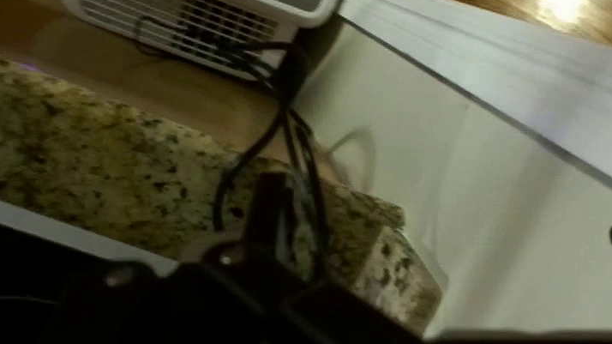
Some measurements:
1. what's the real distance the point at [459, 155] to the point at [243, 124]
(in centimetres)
roughly 24.4 centimeters
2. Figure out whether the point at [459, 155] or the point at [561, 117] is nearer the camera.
The point at [561, 117] is nearer.
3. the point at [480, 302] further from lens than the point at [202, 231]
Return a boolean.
false
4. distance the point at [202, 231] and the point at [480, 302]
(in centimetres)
roughly 23.3 centimeters
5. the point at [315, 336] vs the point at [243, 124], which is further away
The point at [243, 124] sits farther back.
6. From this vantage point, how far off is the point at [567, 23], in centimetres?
Estimated at 154.4 centimeters.
